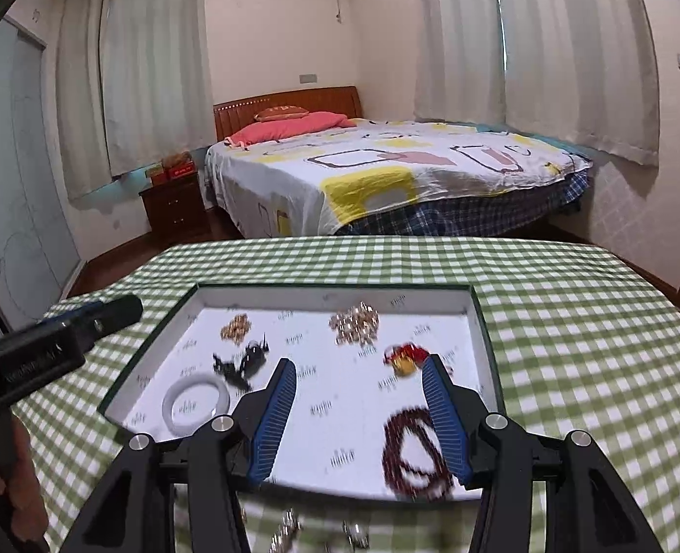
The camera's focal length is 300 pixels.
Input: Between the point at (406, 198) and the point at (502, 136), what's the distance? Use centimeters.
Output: Measured point to point, the point at (406, 198) and the point at (502, 136) are 113.4 centimeters apart.
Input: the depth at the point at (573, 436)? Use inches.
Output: From the viewpoint of this photo, the point at (573, 436) is 2.2 inches away.
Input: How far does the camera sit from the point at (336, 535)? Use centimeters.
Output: From the lens, the point at (336, 535) is about 13.5 centimeters away.
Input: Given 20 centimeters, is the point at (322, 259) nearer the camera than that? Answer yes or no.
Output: no
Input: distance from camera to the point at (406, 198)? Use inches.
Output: The point at (406, 198) has a depth from the camera of 25.0 inches.
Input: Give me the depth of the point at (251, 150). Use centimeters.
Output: The distance from the camera to the point at (251, 150) is 157.6 centimeters.
